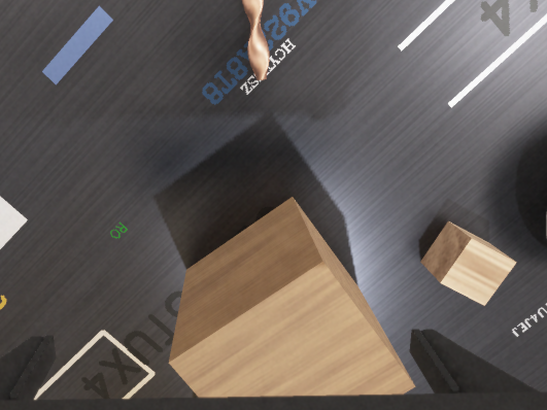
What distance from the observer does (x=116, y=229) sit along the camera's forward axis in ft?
0.761

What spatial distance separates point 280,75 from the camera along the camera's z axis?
0.219 meters

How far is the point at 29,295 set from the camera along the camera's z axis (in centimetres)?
23.7

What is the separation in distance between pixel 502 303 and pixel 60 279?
217 millimetres

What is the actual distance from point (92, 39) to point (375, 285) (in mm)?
174

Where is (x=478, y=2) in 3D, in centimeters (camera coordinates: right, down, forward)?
(8.5, -8.5, 21.9)

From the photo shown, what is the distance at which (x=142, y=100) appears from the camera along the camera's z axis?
8.52 inches

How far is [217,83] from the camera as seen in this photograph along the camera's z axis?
0.218m

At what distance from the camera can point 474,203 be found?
0.801 feet

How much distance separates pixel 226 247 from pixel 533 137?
147 mm

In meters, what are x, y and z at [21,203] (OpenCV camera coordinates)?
(-0.119, -0.001, 0.224)

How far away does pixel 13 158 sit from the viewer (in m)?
0.218

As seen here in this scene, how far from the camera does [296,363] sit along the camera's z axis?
0.562 ft

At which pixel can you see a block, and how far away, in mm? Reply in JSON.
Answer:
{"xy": [280, 319], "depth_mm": 166}
